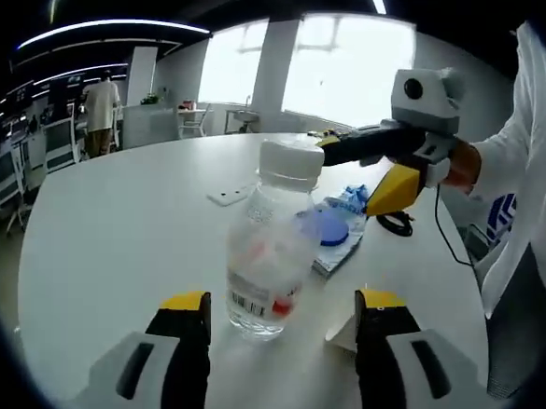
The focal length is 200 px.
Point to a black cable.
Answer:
(395, 221)

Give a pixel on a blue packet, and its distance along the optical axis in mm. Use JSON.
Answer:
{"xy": [339, 229], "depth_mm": 332}

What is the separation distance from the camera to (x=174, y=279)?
204mm

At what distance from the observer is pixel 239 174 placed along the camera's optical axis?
1.724 feet

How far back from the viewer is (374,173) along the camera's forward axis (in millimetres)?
837

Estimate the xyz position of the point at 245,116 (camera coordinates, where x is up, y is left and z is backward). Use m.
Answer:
(1.384, 0.439, -2.875)

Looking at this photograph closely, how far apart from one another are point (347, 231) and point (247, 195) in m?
0.221

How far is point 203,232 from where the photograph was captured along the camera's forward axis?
0.958 ft

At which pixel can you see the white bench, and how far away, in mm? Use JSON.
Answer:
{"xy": [119, 228], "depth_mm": 252}

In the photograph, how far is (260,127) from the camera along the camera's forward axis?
3.052 metres

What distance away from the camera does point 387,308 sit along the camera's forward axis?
75 mm

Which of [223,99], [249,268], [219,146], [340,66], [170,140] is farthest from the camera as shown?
[223,99]

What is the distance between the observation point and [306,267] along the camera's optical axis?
109mm

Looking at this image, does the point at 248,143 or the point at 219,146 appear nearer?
the point at 219,146

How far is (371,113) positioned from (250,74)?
7.252 ft

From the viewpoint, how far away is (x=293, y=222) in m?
0.097

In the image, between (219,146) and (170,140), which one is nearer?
(219,146)

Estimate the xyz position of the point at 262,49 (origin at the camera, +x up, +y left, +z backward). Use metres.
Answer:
(2.617, 0.212, -2.566)

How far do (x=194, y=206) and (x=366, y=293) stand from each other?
327mm

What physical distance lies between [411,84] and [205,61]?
193.02 inches
